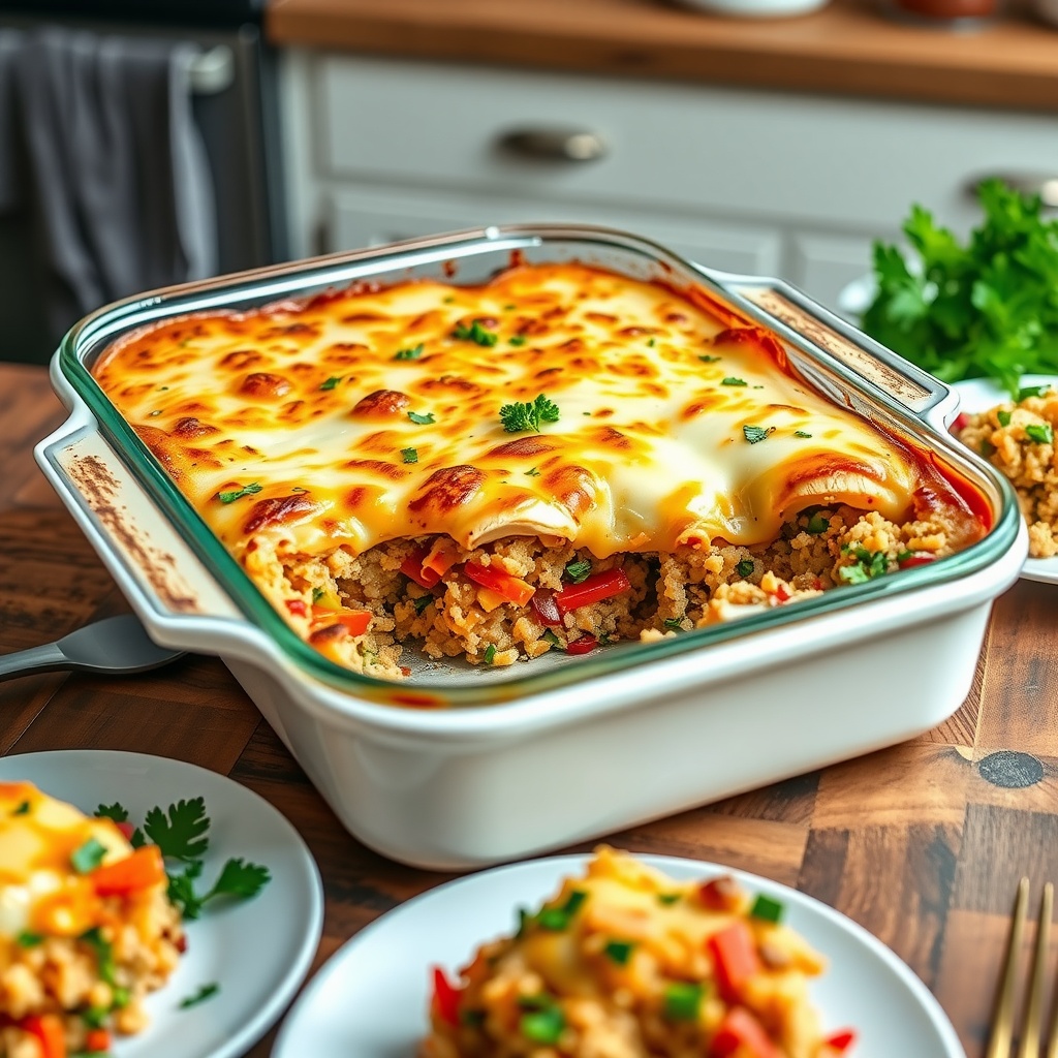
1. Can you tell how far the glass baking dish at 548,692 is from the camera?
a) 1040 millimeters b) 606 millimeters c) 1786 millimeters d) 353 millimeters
b) 606 millimeters
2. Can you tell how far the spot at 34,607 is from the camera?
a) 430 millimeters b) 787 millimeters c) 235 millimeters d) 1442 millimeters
b) 787 millimeters
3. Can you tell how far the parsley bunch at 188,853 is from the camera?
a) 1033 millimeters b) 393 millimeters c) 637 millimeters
c) 637 millimeters
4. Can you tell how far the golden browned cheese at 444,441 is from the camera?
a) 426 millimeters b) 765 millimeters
b) 765 millimeters
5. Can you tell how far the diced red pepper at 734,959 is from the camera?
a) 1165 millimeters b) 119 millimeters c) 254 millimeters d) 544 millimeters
d) 544 millimeters
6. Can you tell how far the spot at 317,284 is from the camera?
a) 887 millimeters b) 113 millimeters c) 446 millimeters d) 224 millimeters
a) 887 millimeters
